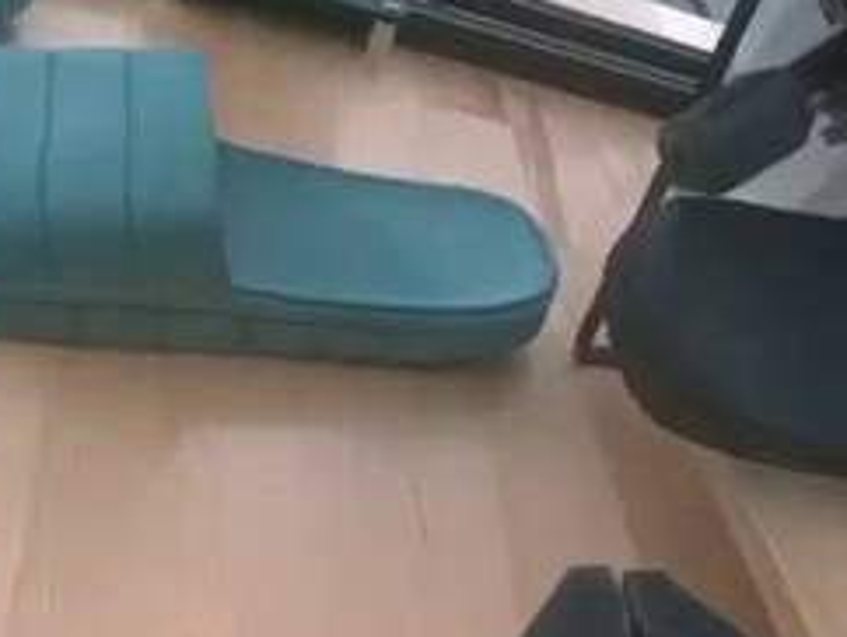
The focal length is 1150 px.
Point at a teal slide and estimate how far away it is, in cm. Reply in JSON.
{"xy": [33, 208], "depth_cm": 33.1}
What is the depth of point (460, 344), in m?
0.403
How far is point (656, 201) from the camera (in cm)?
38.1
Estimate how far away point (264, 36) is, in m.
0.548
